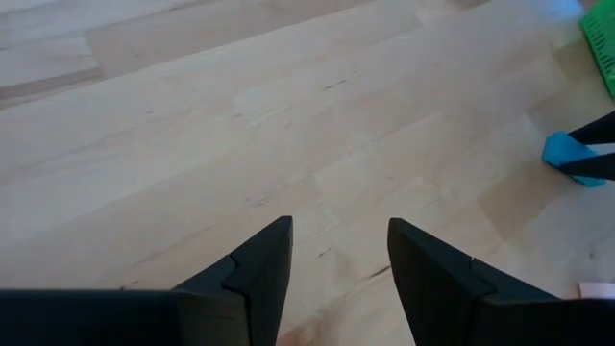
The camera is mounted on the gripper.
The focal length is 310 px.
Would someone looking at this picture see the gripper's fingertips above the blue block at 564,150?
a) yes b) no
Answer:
b) no
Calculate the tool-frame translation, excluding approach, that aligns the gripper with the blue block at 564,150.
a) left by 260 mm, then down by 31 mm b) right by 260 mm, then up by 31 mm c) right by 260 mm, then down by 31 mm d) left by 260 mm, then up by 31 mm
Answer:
c) right by 260 mm, then down by 31 mm
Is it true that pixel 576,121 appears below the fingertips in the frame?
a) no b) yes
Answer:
a) no
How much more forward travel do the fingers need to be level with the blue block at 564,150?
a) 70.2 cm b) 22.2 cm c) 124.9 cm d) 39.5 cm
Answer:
b) 22.2 cm
